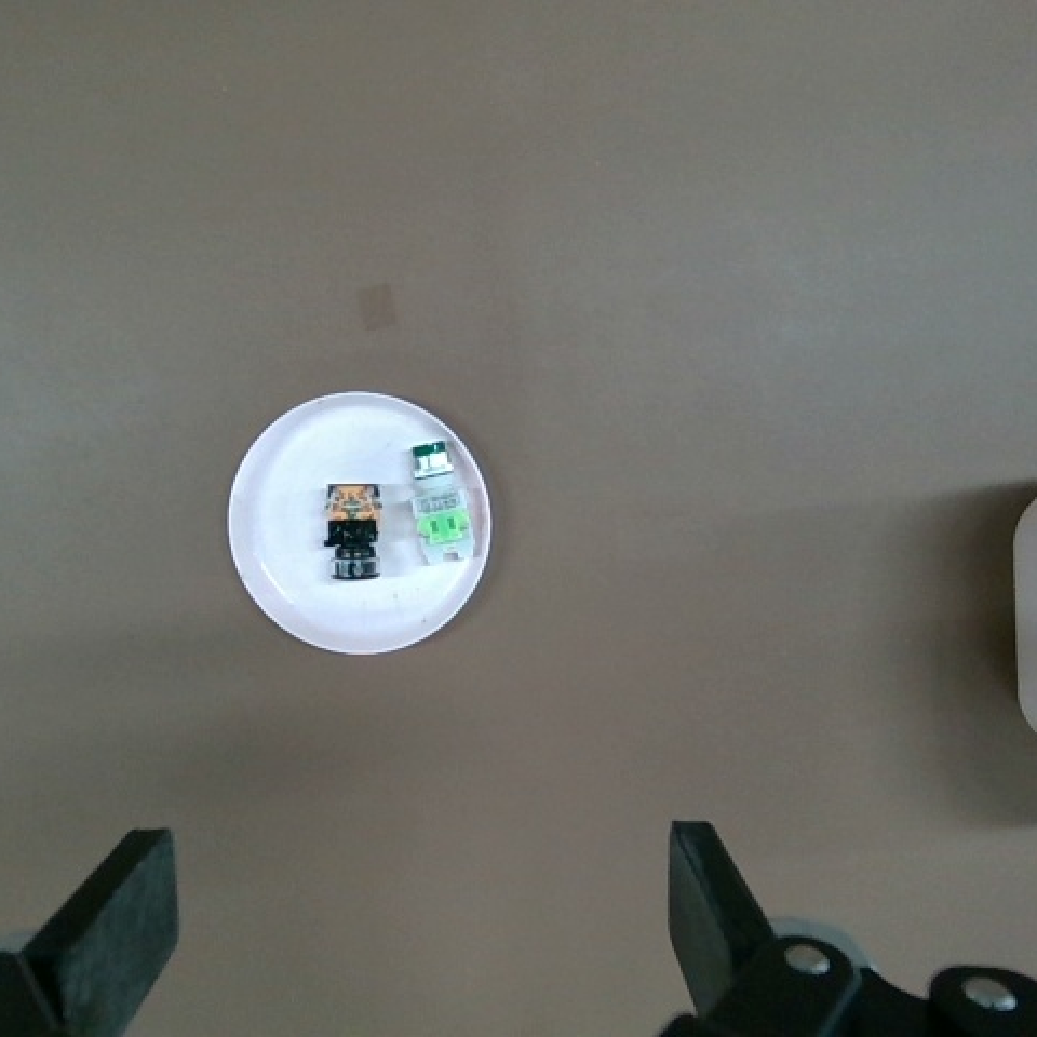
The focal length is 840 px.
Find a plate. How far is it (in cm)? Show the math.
Location: (346, 437)
Edges: (230, 497), (486, 548)
Apparent span = sqrt((486 - 230)^2 + (548 - 497)^2) = 261 px
Actual span ≈ 18.5 cm
Depth = focal length * actual span / apparent span = 840 * 18.5 / 261 = 59.5 cm
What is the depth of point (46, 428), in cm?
60.3
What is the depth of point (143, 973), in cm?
13.6
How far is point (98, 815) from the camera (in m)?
0.629
